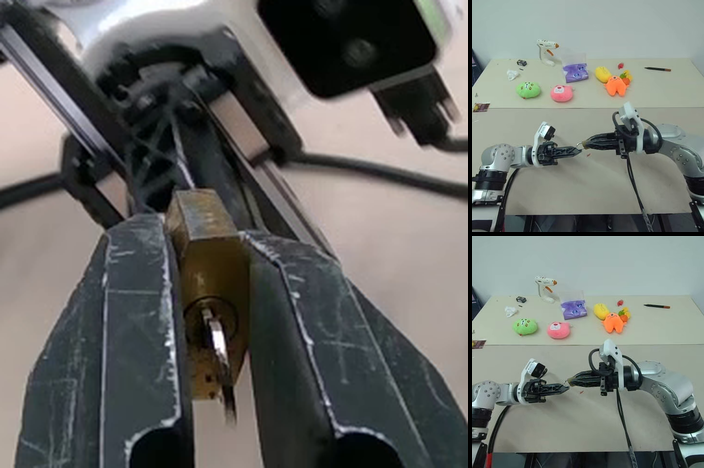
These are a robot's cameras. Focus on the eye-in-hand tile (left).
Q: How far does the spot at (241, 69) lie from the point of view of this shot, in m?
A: 0.187
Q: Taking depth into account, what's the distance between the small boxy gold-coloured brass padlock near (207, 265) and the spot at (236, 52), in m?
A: 0.108
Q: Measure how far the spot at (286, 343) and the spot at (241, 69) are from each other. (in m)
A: 0.125
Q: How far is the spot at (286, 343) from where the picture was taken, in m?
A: 0.074
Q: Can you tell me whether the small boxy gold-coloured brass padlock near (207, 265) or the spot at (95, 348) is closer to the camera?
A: spot at (95, 348)
